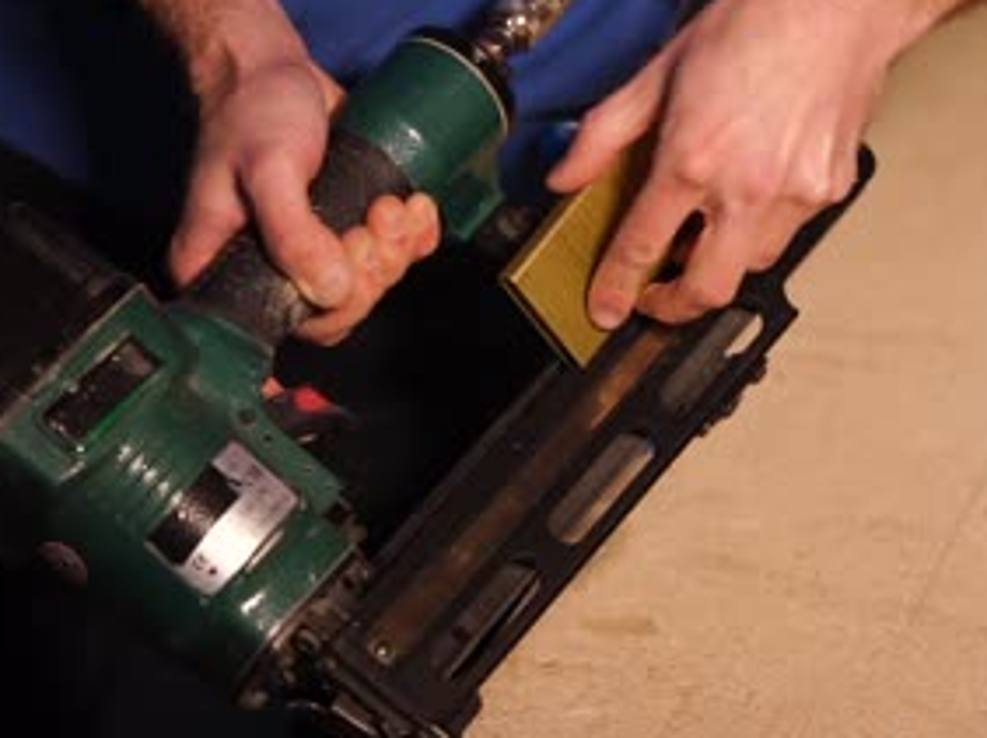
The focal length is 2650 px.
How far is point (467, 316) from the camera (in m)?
1.346
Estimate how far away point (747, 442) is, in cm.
144.9
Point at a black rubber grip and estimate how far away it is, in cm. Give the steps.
Pixel: (260, 274)
Edges: (225, 320), (383, 152)
Size in the image = sqrt((383 - 225)^2 + (320 - 152)^2) = 231 px
Actual size ≈ 9.5 cm
Distance = focal length * actual size / size in the image = 2650 * 9.5 / 231 = 109.0 cm
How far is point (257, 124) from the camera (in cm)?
109.5
